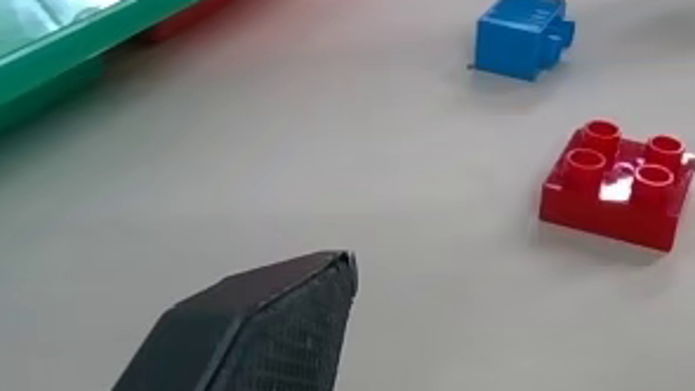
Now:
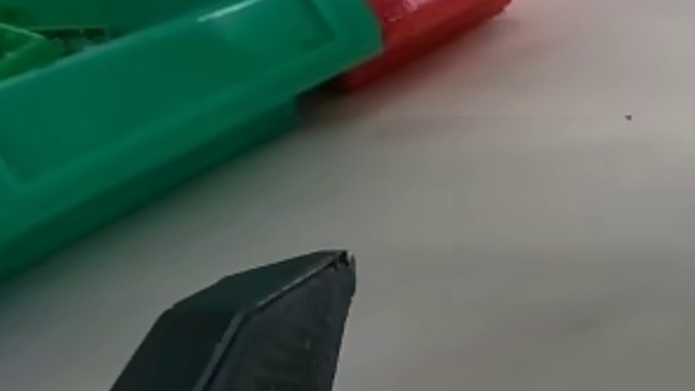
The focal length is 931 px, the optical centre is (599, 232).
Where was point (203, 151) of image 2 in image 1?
[2, 110]
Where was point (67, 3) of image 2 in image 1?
out of view
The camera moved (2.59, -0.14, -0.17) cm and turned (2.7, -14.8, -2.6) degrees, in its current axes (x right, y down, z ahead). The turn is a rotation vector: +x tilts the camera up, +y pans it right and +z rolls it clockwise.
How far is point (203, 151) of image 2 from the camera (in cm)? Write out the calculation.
In image 1: (2, 110)
Lens distortion: too large to triangulate
Estimated depth ≈ 24.1 cm
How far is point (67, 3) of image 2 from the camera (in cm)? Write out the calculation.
In image 1: out of view, so can't triangulate
Estimated depth ≈ 29.3 cm
